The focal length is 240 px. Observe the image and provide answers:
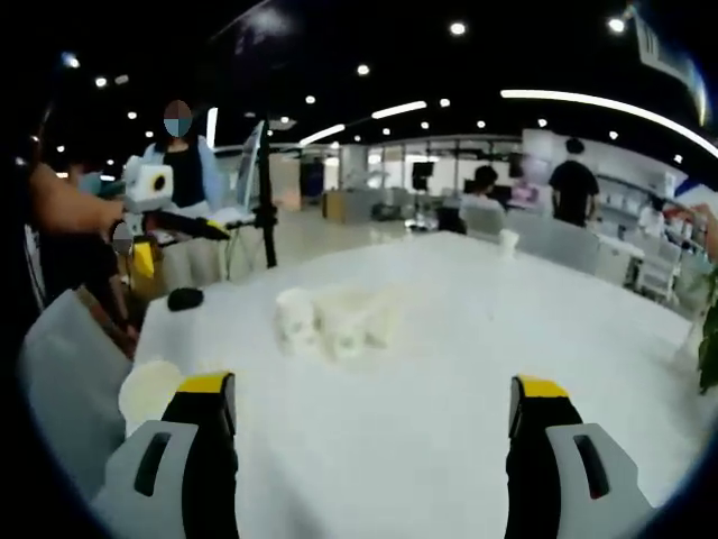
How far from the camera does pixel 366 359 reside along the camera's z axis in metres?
0.337

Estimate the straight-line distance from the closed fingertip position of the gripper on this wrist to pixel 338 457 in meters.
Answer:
0.154

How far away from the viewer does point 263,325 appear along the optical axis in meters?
0.404

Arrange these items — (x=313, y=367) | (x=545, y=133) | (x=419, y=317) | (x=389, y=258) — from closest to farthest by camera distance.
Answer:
(x=313, y=367), (x=419, y=317), (x=389, y=258), (x=545, y=133)

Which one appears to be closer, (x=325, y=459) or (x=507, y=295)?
(x=325, y=459)

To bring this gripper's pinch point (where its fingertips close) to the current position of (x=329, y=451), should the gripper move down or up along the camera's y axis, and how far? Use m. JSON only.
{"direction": "down", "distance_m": 0.133}

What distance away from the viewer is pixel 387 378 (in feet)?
0.988

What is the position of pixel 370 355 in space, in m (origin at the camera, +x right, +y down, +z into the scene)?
(0.006, 0.126, 0.346)

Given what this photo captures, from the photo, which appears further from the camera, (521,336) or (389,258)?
(389,258)

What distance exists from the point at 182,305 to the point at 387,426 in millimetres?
482

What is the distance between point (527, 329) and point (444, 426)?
0.979ft

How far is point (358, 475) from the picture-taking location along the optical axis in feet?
0.557

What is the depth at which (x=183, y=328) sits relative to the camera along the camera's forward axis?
14.20 inches

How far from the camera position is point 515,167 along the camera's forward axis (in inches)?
101.51

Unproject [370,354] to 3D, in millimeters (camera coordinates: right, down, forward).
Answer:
(6, 125, 348)

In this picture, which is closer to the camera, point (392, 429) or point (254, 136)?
point (392, 429)

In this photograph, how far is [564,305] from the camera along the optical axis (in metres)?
0.468

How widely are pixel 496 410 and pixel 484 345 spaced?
0.144 metres

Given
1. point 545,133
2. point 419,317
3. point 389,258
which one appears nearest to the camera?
point 419,317

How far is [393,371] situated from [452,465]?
0.163m

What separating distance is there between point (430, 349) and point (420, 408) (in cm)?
12.1

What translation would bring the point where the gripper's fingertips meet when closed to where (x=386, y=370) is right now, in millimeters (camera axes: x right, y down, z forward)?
(17, 84, 190)

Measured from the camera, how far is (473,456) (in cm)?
17.8

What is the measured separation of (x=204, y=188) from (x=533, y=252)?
1.750m

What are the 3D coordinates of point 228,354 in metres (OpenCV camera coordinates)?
(-0.222, 0.132, 0.319)

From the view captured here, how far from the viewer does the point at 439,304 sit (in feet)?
1.628

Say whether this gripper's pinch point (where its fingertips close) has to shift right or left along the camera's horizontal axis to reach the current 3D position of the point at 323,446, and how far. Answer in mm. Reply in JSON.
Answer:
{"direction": "left", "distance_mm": 57}
